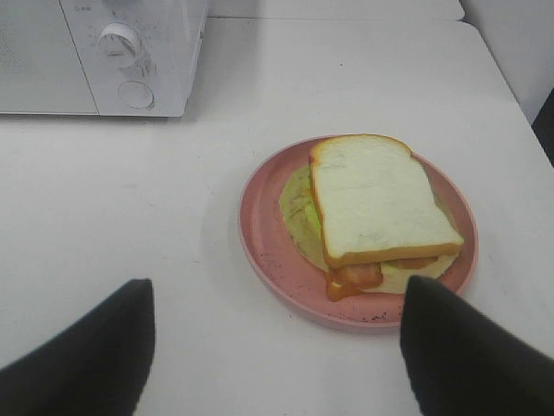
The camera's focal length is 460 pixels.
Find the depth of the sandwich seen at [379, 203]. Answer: 394 mm
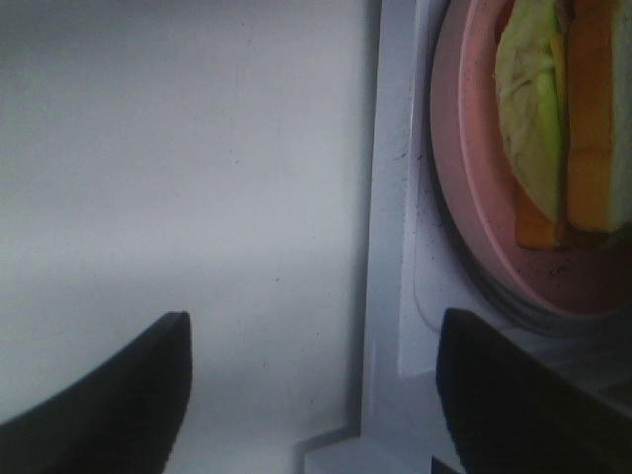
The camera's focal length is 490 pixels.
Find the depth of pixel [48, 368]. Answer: 210 mm
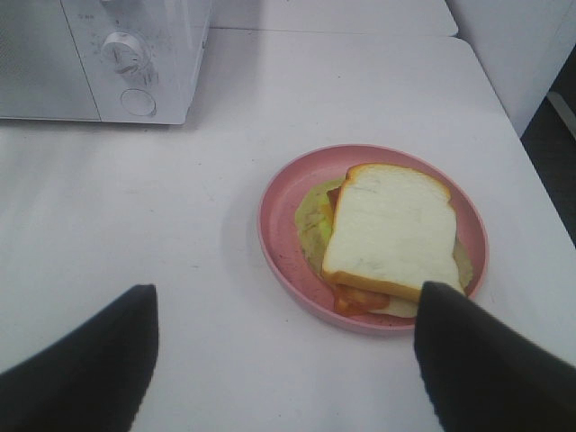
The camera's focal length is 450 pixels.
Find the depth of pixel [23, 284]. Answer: 394 mm
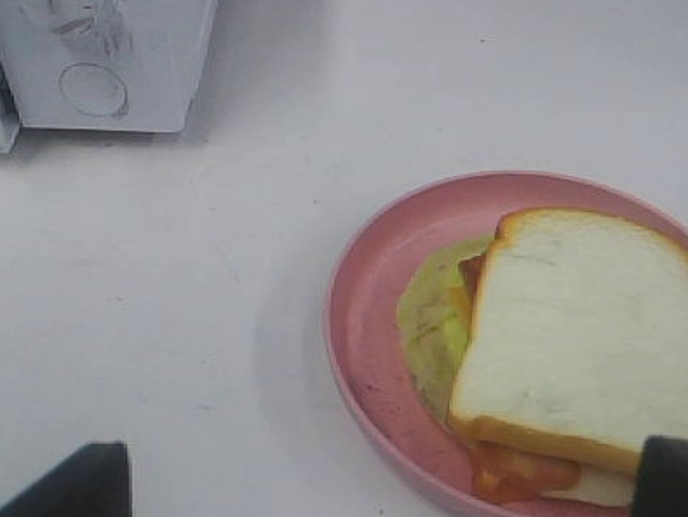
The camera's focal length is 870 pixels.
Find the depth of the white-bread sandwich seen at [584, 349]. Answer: 375 mm
